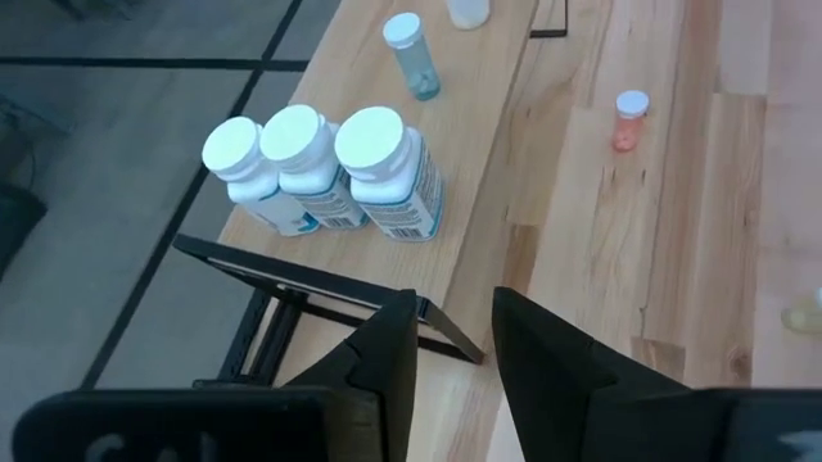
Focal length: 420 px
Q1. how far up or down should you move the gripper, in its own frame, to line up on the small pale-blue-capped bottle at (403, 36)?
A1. Up by 9 cm.

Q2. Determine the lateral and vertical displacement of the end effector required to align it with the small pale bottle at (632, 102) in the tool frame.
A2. Right by 18 cm, up by 4 cm.

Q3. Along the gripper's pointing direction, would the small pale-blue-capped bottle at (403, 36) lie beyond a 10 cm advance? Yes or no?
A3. Yes.

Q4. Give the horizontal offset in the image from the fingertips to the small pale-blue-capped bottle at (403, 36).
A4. Left by 2 cm.

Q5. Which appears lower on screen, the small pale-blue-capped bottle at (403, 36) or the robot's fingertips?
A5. The robot's fingertips.

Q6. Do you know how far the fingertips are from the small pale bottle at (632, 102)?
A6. ~35 cm.

